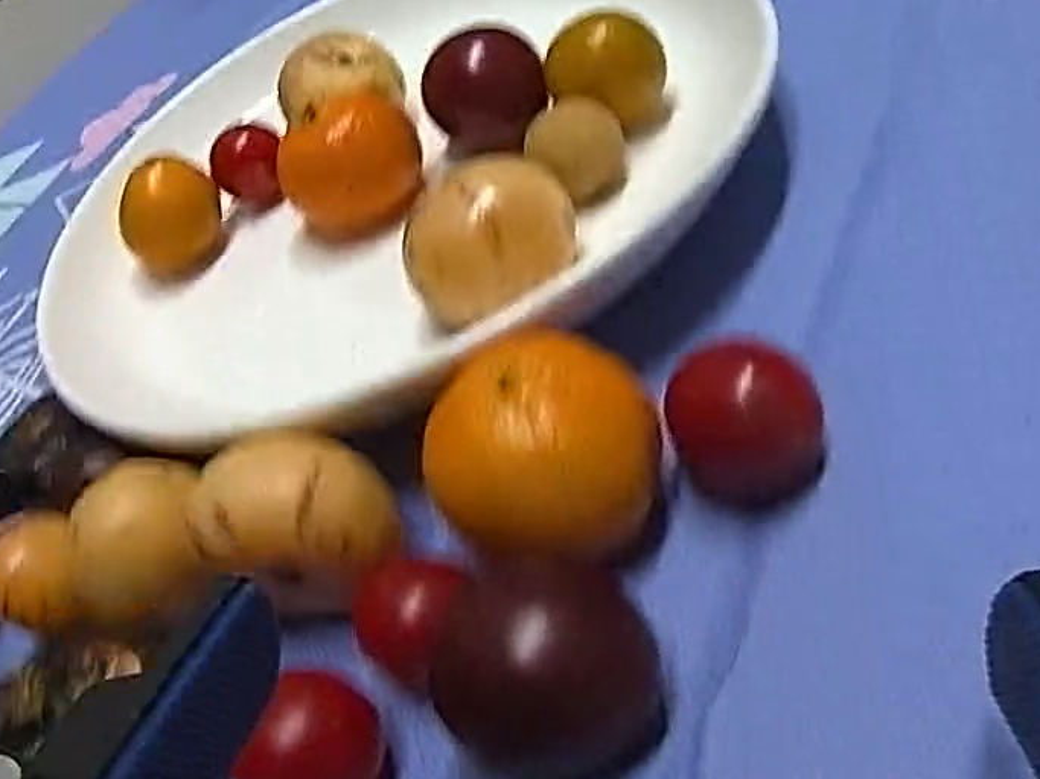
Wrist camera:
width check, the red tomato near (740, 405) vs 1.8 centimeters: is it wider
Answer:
Yes.
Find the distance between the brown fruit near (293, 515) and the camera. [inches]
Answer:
6.7 inches.
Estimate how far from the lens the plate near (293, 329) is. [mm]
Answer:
263 millimeters.
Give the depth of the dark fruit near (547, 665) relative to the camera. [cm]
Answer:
14.1 centimeters.
